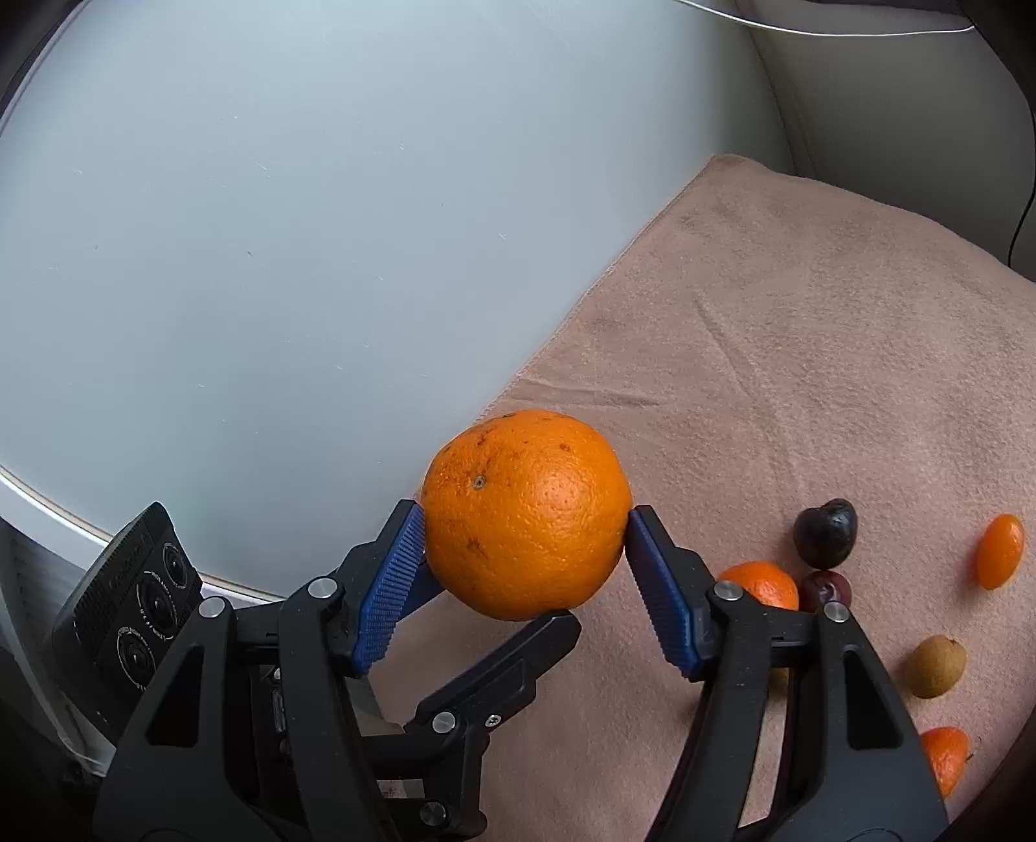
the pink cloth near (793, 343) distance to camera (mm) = 160
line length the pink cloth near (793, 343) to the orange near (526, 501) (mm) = 153
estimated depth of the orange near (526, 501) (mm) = 106
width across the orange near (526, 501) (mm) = 64
